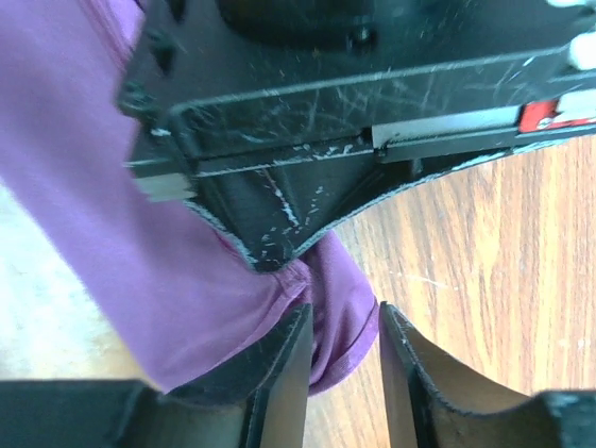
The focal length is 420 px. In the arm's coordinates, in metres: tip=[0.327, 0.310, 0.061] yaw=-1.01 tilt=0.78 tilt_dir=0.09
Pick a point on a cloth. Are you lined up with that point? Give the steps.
Cloth: pixel (183, 300)
Going straight down, the gripper lands at: (307, 285)
Offset right in the image ≈ -0.052 m
Offset up in the image ≈ -0.003 m
Image right, in the arm's axes = (cos(yaw), sin(yaw)) = (cos(-1.01), sin(-1.01)) = (0.532, -0.847)
Image up, in the arm's axes = (-sin(yaw), cos(yaw)) = (0.847, 0.532)
Move = offset right × image right + offset up × image up = -0.052 × (0.532, -0.847) + (-0.003) × (0.847, 0.532) = (-0.030, 0.042) m
New position = tip + move = (0.327, 0.310) + (-0.030, 0.042) = (0.297, 0.352) m
Length of the move = √((-0.030)² + 0.042²) = 0.052 m
Lined up (within 0.02 m)? 0.052 ≥ 0.02, so no
